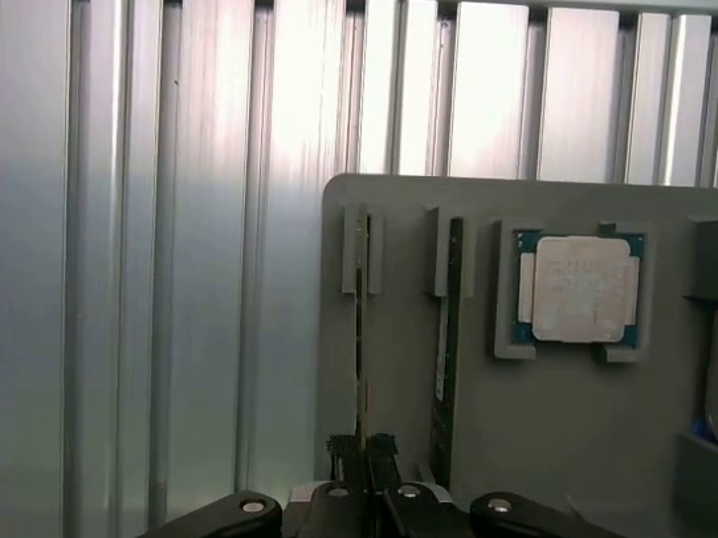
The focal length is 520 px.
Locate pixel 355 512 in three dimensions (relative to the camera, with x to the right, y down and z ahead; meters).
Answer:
(-0.001, 0.047, 0.098)

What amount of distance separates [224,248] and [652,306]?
190 mm

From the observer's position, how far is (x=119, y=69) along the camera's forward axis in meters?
0.23

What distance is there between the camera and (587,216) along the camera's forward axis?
230 millimetres

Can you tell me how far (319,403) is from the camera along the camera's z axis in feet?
0.75

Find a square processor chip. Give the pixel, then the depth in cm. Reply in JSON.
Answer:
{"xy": [576, 289], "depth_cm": 21.7}

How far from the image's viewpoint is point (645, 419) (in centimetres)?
23.3

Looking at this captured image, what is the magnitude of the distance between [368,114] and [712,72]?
0.504 ft

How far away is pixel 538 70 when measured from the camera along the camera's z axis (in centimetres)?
23.6

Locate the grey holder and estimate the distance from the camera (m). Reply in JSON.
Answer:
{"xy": [574, 422], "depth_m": 0.232}

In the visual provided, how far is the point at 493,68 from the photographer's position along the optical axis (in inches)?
9.21

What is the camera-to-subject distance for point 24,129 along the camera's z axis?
22.5 centimetres

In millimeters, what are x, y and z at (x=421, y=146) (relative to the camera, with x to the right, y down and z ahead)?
(27, -54, 233)

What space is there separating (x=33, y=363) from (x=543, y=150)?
24.8 centimetres

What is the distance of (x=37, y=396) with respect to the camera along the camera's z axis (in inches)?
8.96

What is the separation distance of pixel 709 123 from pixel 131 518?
317 mm

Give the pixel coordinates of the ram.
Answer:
(360, 342)
